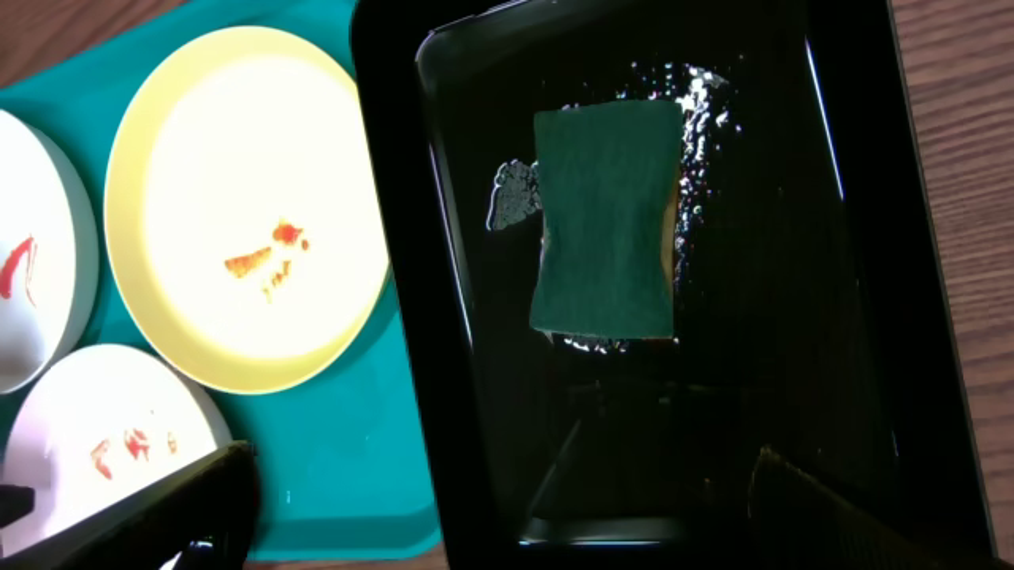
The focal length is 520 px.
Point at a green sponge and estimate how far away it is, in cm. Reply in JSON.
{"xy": [602, 220], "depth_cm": 20.1}
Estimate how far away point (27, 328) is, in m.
0.341
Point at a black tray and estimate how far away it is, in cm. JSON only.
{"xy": [857, 317], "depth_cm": 19.7}
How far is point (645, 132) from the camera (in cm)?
19.4
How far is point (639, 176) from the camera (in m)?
0.196
